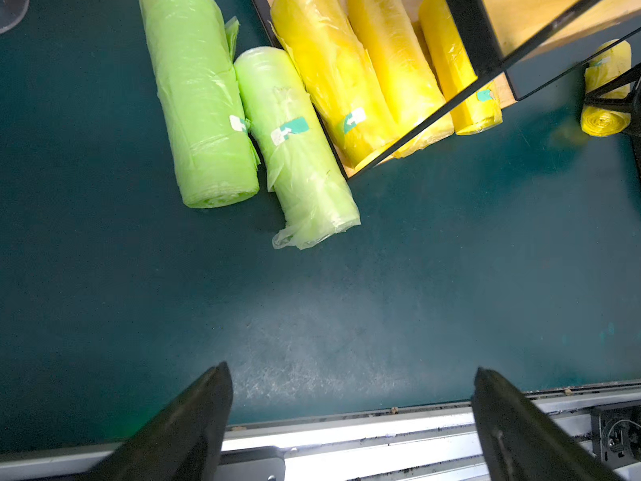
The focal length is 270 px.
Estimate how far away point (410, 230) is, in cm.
28.3
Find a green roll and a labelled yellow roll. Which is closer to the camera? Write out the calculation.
Green roll: at (305, 177), depth ≈ 19.5 cm
Labelled yellow roll: at (601, 122), depth ≈ 40.1 cm
Compare the depths: 19.5 < 40.1
Closer: green roll
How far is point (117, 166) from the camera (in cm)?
19.4
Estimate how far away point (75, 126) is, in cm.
18.7
